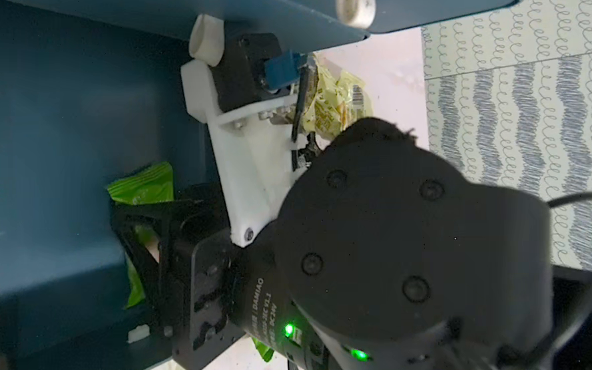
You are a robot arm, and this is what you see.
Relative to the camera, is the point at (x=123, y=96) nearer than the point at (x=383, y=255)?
no

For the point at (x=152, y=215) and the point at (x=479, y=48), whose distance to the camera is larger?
The farther one is the point at (x=479, y=48).

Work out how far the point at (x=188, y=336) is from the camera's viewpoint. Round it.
Roughly 0.23 meters.

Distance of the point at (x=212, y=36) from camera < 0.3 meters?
yes

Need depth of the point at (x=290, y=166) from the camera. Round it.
Around 0.23 meters.

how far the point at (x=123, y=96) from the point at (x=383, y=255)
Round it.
Just about 0.22 meters.

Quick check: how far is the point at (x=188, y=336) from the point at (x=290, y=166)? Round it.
0.09 meters or so.

